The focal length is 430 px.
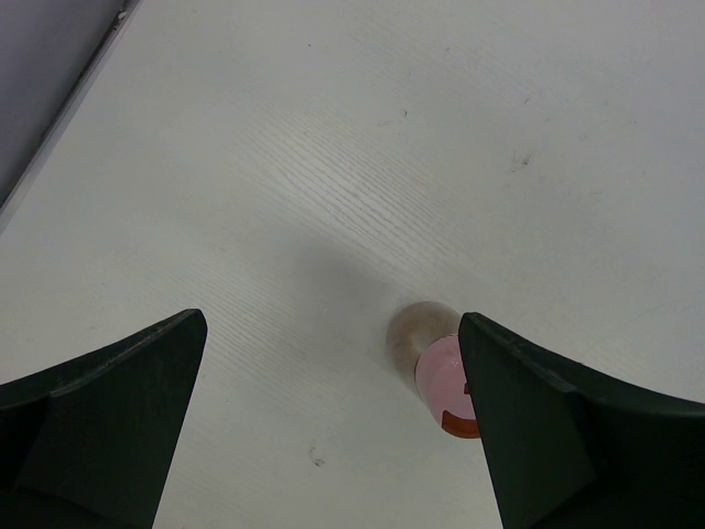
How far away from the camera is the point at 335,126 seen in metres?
0.307

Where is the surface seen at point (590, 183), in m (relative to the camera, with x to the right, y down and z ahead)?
(0.181, -0.065, 0.318)

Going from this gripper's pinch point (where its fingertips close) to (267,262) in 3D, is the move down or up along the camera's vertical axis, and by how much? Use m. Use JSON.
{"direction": "up", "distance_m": 0.023}

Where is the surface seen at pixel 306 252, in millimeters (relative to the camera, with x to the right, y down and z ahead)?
(-30, -13, 314)

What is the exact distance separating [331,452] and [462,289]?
0.159 metres

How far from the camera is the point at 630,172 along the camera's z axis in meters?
0.318

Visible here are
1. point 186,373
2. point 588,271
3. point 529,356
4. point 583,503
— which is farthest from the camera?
point 588,271

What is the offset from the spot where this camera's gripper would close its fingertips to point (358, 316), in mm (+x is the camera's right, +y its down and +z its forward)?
(13, 17, 171)

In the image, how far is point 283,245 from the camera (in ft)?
1.027

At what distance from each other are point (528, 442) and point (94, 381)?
0.302 feet

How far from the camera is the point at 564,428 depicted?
0.078 m

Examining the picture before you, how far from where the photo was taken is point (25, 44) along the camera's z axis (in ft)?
0.933

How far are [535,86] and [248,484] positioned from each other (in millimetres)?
367

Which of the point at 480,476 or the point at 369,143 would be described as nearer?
the point at 369,143

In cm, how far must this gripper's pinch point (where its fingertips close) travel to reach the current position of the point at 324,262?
16.8

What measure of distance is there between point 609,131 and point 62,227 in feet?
1.328

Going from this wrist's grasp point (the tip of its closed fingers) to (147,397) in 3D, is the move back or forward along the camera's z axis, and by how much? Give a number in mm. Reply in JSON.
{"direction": "back", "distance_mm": 42}

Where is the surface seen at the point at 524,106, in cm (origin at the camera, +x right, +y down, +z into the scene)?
(12.8, -12.0, 31.1)

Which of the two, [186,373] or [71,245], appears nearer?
[186,373]

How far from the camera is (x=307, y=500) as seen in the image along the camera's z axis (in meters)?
0.332

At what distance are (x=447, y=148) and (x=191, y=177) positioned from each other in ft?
0.609

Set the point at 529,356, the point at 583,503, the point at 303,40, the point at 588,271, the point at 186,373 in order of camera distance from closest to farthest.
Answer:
the point at 583,503, the point at 529,356, the point at 186,373, the point at 303,40, the point at 588,271

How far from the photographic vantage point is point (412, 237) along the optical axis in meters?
0.316

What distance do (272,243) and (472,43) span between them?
202 millimetres

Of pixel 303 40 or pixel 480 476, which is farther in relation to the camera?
pixel 480 476

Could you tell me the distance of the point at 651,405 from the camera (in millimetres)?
68

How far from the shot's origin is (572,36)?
0.307m
